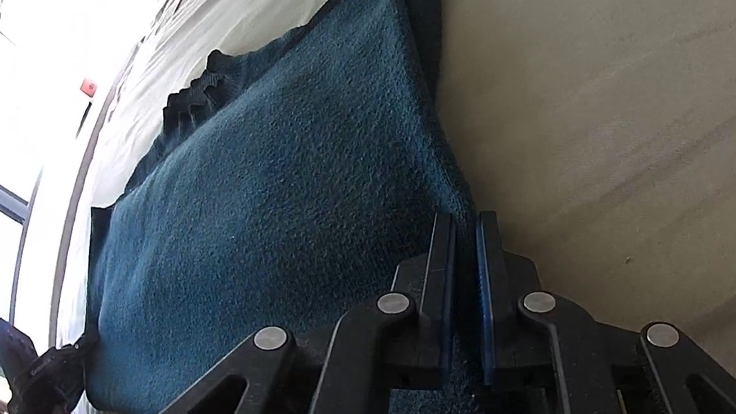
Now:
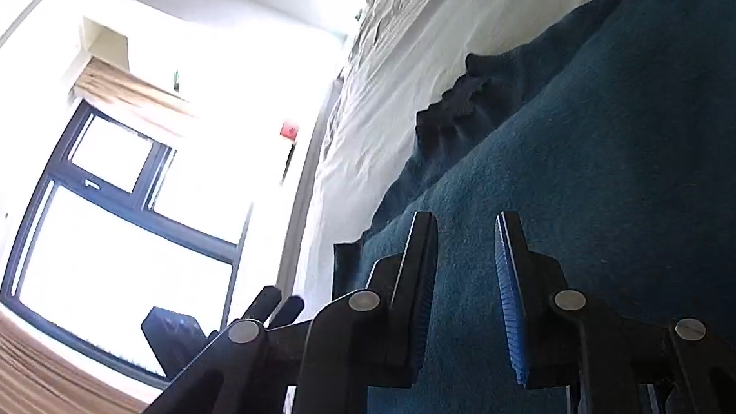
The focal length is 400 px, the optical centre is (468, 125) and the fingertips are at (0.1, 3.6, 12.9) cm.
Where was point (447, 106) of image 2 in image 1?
[192, 93]
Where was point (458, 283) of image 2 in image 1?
[159, 246]
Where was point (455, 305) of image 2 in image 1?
[156, 264]
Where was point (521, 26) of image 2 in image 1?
[262, 32]
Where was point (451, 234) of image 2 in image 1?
[161, 204]
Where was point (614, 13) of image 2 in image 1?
[306, 37]
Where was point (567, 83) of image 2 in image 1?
[254, 91]
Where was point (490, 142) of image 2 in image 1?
[200, 131]
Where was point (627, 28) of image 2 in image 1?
[307, 52]
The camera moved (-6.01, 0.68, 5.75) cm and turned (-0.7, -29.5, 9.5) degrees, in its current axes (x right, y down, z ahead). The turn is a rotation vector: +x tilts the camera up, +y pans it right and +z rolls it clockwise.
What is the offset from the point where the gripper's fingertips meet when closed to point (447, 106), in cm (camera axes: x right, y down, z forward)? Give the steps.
Match in image 1: (192, 93)
Lens distortion: too large to triangulate
Depth ≈ 39.2 cm
Right of the camera = (x − centre x) × depth ÷ focal length = (447 − 468) × 39.2 ÷ 400 = -2.1 cm
Down from the camera = (y − centre y) × depth ÷ focal length = (106 − 125) × 39.2 ÷ 400 = -1.9 cm
Offset = (right, down, depth) − fingertips = (-2.1, -1.9, 39.2) − (0.1, 3.6, 12.9) = (-2.2, -5.5, 26.3) cm
Would closing now pinch that exact spot? no
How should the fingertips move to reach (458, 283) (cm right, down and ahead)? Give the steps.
Match in image 1: (159, 246)
Lens distortion: too large to triangulate
Depth ≈ 26.1 cm
Right of the camera ≈ -0.7 cm
Down from the camera ≈ 10.9 cm
Offset = (right, down, depth) − fingertips = (-0.7, 10.9, 26.1) − (0.1, 3.6, 12.9) = (-0.8, 7.3, 13.2) cm
Would closing now pinch that exact spot? no
